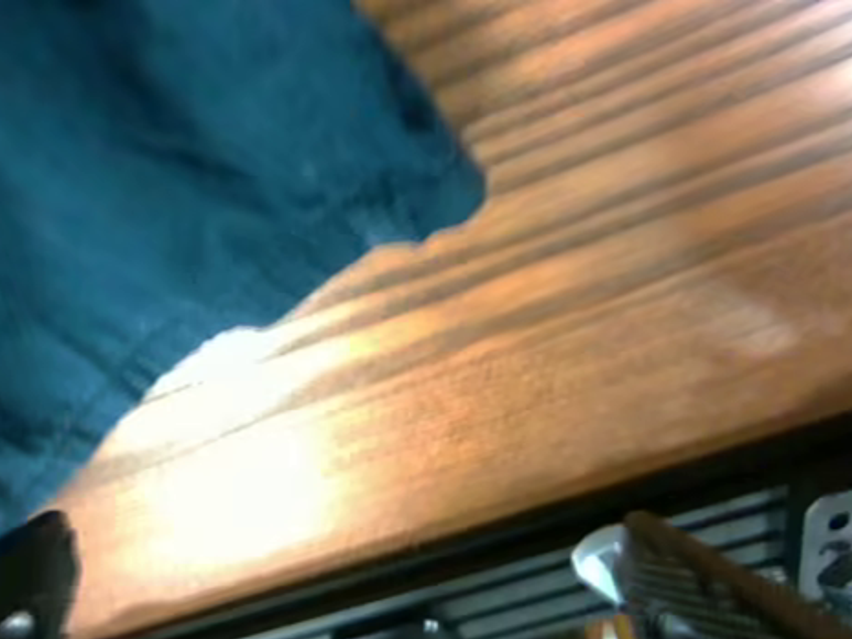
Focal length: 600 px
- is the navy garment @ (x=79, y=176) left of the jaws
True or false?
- true
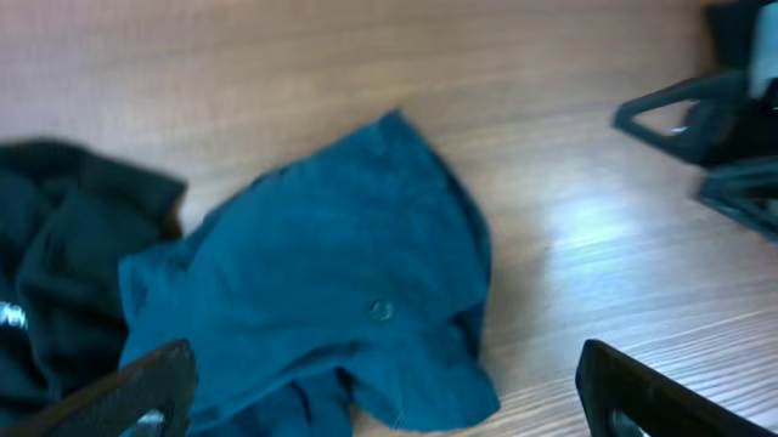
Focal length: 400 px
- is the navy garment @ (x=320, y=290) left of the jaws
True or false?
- true
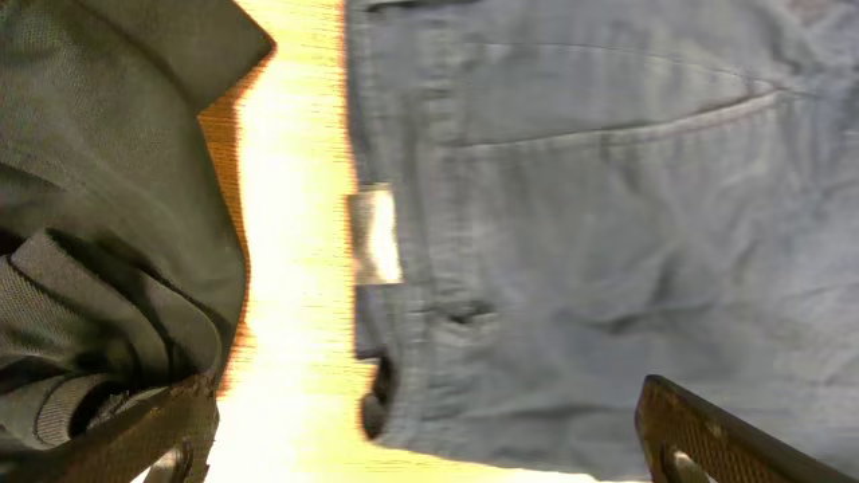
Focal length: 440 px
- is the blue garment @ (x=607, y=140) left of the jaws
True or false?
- false
